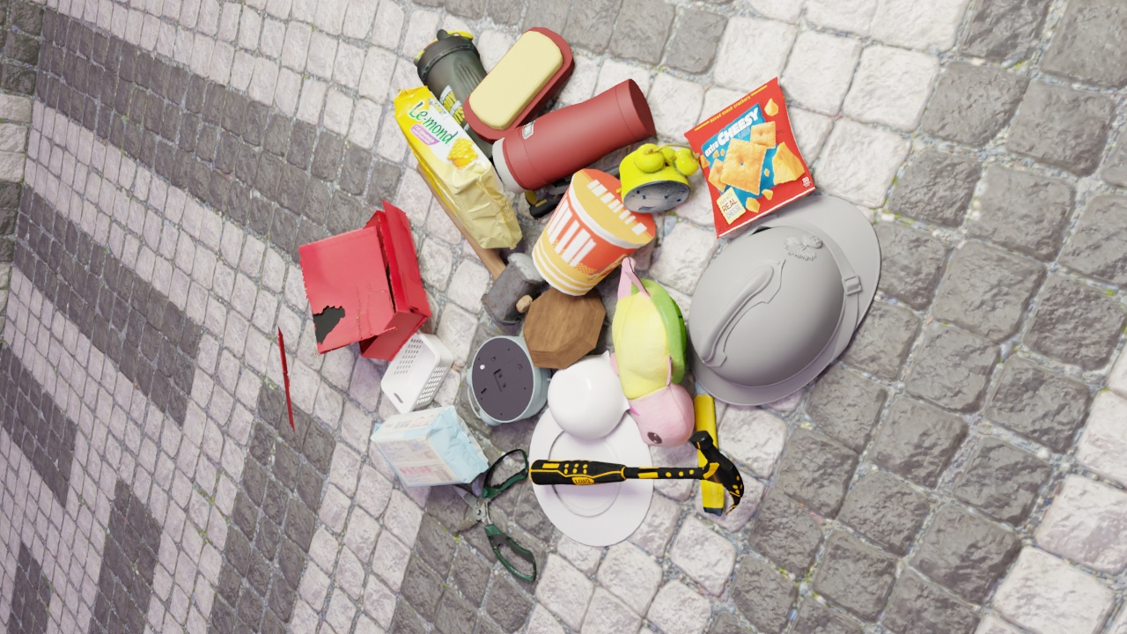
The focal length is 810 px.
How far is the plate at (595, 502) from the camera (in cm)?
109.9
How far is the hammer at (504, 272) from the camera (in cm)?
120.8
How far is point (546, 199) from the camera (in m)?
1.105
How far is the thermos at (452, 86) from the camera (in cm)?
116.9
